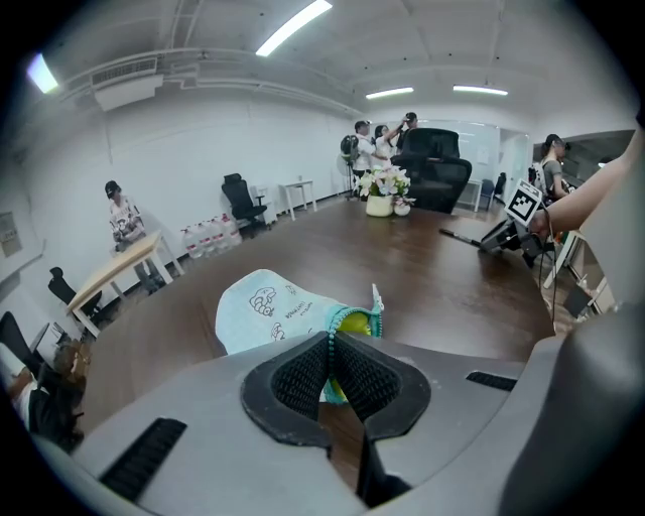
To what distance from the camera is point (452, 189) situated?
28.64 inches

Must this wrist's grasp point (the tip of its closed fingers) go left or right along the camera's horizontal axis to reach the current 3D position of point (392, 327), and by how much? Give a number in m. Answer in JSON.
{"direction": "right", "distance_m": 0.077}

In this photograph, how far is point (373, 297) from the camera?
0.763 ft

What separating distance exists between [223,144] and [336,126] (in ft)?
11.664

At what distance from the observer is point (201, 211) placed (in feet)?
7.391

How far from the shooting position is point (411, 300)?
216 millimetres

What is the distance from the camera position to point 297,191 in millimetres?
3756

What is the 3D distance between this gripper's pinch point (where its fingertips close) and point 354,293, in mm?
139

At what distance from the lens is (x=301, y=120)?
10.271 ft

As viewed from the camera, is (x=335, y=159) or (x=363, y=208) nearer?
(x=363, y=208)

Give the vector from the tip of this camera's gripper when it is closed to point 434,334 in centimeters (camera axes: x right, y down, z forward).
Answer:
(13.0, 4.7, 5.3)

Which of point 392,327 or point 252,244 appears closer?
point 392,327

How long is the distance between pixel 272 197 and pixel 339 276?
360.1 centimetres

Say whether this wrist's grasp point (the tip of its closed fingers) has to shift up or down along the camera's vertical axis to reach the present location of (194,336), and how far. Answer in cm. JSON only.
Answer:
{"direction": "down", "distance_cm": 7.8}

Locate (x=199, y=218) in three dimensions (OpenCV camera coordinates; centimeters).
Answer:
(-236.4, -70.8, 225.6)

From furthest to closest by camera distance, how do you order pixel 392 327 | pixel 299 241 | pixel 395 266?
pixel 299 241 → pixel 395 266 → pixel 392 327

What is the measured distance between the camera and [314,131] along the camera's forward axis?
3539 millimetres

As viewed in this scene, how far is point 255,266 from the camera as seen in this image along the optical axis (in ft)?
1.142

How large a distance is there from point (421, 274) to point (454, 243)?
0.637ft

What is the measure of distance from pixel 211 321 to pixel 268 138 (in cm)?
387.7

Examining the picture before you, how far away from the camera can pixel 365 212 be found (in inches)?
24.73

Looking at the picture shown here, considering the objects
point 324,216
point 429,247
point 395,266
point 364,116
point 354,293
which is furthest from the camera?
point 364,116

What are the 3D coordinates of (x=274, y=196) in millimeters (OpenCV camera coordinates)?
(-1269, -1433, 3341)

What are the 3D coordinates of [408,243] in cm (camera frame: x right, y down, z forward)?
(20.6, -3.5, 36.8)

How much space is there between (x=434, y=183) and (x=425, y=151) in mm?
197

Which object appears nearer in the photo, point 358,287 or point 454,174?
point 358,287

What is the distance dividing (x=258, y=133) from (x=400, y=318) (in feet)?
12.825
